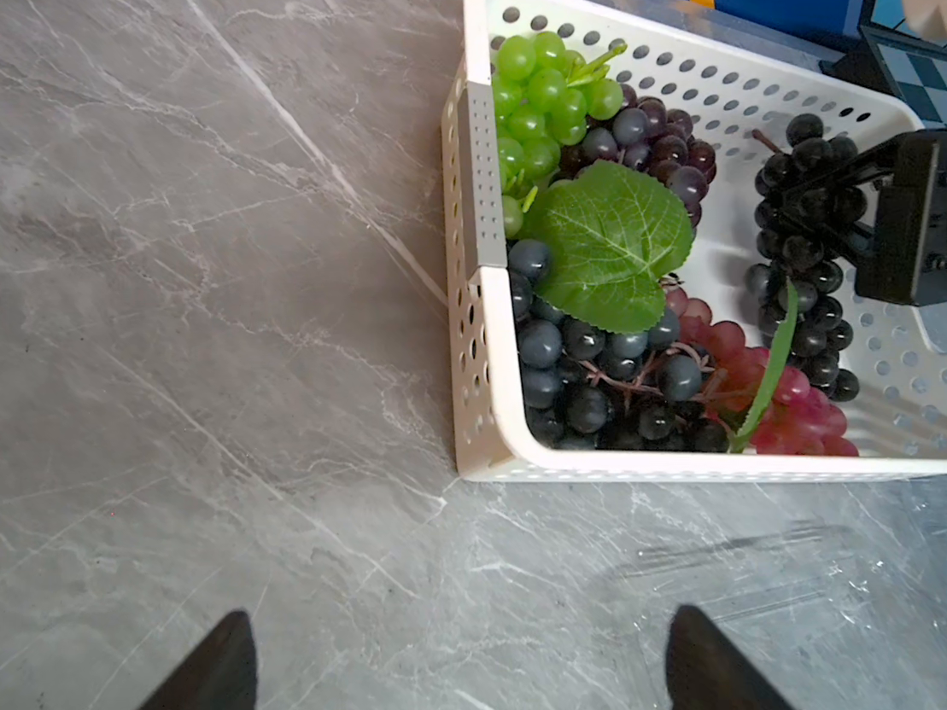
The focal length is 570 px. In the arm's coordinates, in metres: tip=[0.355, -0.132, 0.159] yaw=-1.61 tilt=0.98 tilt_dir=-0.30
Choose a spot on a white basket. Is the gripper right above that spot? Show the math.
White basket: pixel (729, 464)
Spot straight below the gripper: (330, 628)
Error right in the picture: about 0.121 m
Error up in the picture: about 0.048 m
Picture right, in the arm's axes = (cos(yaw), sin(yaw)) = (cos(-1.61), sin(-1.61)) = (-0.039, -0.999)
Picture up, in the arm's axes = (-sin(yaw), cos(yaw)) = (0.999, -0.039)
Move = error right * picture right + error up * picture up = 0.121 * (-0.039, -0.999) + 0.048 * (0.999, -0.039) = (0.043, -0.123) m
Goal = tip + move = (0.355, -0.132) + (0.043, -0.123) = (0.398, -0.255) m
Distance to move = sqrt(0.043^2 + (-0.123)^2) = 0.130 m
Lined up (within 0.02 m)? 0.130 >= 0.02, so no
